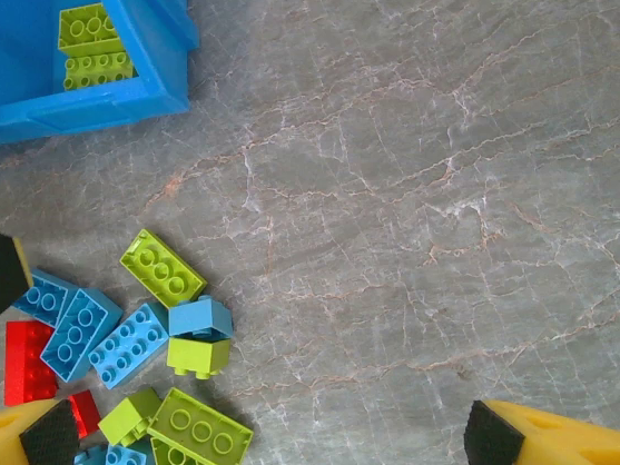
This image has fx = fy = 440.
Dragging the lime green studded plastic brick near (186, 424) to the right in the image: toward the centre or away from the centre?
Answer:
Toward the centre.
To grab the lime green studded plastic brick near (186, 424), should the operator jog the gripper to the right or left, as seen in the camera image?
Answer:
Left.
